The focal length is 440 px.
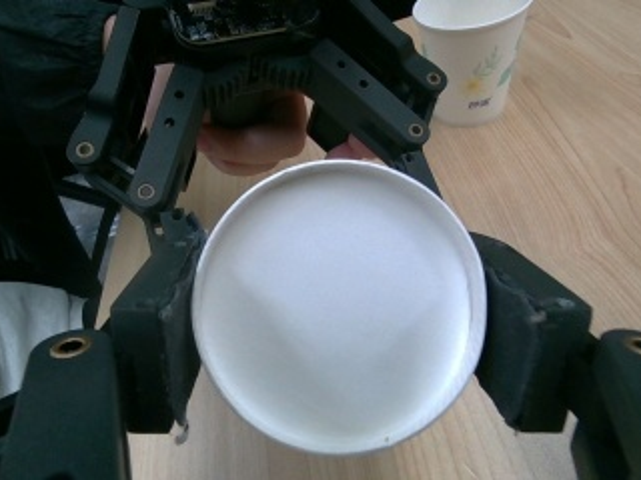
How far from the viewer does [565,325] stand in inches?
2.75

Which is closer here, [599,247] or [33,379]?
[33,379]

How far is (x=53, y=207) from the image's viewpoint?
426 millimetres

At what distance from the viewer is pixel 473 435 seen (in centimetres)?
19.8

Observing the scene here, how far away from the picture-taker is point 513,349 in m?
0.077

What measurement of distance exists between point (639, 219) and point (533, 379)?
22.9cm

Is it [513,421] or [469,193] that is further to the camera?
[469,193]

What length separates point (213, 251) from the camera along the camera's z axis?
81 mm

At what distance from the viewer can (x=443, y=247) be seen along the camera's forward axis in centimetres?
8.3

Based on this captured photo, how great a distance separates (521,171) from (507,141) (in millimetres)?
32

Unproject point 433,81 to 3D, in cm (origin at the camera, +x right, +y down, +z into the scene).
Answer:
(4.0, -5.6, 15.6)

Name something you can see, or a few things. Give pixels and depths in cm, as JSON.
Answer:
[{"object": "single upright cup", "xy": [471, 55], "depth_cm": 28.4}]

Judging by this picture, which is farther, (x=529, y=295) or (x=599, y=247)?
(x=599, y=247)

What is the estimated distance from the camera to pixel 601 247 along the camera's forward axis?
0.245m

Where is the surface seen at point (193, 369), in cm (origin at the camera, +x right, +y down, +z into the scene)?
(-2.5, 2.5, 8.3)

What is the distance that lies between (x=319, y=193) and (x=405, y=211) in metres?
0.017

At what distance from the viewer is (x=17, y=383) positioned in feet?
0.878

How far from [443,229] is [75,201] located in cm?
144.5
